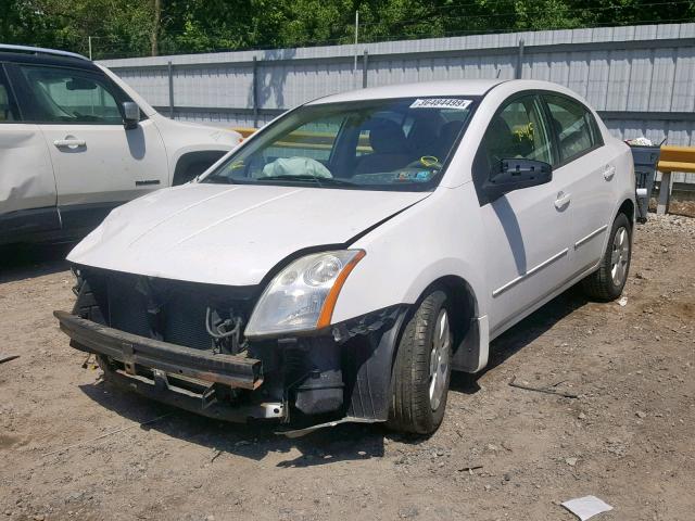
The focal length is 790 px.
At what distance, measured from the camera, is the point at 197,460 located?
360 cm

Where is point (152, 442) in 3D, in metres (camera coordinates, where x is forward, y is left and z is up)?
(3.79, 0.94, -0.87)

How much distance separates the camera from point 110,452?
369 cm

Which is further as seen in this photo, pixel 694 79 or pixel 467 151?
pixel 694 79

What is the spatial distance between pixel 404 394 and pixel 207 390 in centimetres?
87

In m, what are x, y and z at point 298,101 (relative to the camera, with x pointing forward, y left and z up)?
(16.69, 1.05, 3.36)

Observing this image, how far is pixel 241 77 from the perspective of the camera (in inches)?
706

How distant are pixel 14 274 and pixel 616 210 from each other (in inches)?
203

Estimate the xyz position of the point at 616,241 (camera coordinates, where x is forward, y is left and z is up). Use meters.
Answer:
(6.00, -2.05, 0.14)

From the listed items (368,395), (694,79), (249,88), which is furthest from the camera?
(249,88)

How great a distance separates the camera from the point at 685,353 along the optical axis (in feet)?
16.6

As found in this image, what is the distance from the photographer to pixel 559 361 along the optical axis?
4.93 m

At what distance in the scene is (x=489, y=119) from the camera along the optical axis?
174 inches

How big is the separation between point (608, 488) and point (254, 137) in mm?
3090

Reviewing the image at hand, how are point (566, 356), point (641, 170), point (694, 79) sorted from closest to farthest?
point (566, 356), point (641, 170), point (694, 79)

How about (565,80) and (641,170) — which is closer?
(641,170)

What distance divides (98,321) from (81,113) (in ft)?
12.3

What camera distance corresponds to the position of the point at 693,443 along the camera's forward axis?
380 centimetres

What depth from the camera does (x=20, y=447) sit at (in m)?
3.76

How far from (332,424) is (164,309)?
933 mm

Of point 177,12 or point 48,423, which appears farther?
point 177,12

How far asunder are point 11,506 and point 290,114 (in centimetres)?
305

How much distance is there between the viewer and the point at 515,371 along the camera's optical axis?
15.6ft
